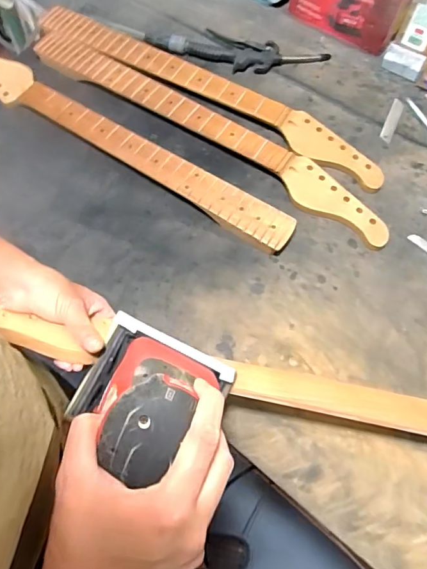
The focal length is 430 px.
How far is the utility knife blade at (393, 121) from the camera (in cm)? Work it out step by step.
Edges: (400, 99), (383, 141)
Physical size ≈ 7.6 cm
Size in pixels = √((400 − 383)² + (141 − 99)²) = 45 px
Distance = focal length × physical size ÷ size in pixels = 430 × 7.6 ÷ 45 = 72.6 cm
